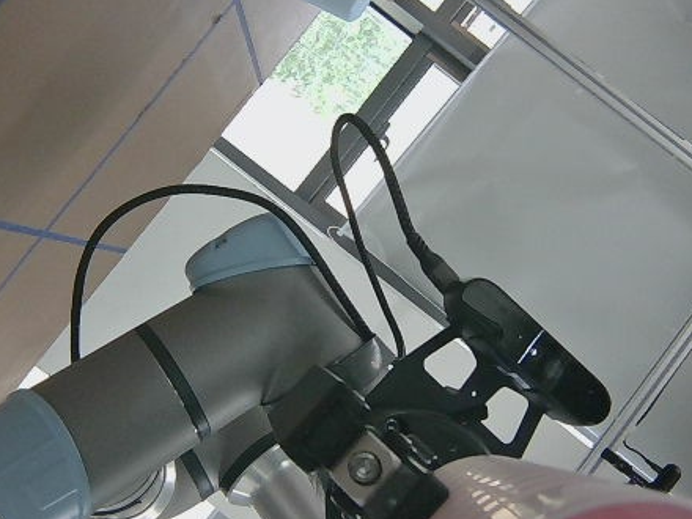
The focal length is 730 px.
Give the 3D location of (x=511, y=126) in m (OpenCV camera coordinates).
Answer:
(0.621, -0.498, 2.735)

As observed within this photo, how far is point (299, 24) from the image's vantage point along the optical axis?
1.30 m

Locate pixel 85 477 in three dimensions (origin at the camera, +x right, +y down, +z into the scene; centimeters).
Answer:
(-14.4, 12.0, 40.5)

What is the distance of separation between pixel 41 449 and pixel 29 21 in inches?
14.69

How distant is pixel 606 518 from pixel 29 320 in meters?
1.07

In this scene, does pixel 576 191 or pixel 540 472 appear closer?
pixel 540 472

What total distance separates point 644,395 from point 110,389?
1.16m

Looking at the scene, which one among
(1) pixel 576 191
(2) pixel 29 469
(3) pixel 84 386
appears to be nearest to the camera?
(2) pixel 29 469

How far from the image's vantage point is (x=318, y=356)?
19.22 inches

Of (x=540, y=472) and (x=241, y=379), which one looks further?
(x=241, y=379)

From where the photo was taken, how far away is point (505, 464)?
8.40 inches

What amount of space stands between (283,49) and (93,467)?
105.3 cm

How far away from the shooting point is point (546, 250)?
2.72 m

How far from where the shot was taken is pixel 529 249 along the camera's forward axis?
2.72 metres

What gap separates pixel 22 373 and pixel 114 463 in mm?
981

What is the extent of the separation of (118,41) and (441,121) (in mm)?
2082

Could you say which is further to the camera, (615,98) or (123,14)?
(615,98)

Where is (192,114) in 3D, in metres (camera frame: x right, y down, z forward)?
(-0.237, -0.225, 1.130)

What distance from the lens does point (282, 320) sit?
481 mm

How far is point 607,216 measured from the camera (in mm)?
2721

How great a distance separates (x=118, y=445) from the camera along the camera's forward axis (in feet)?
1.36

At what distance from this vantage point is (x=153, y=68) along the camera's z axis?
880 millimetres

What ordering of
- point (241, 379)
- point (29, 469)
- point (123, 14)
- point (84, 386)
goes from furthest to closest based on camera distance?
1. point (123, 14)
2. point (241, 379)
3. point (84, 386)
4. point (29, 469)
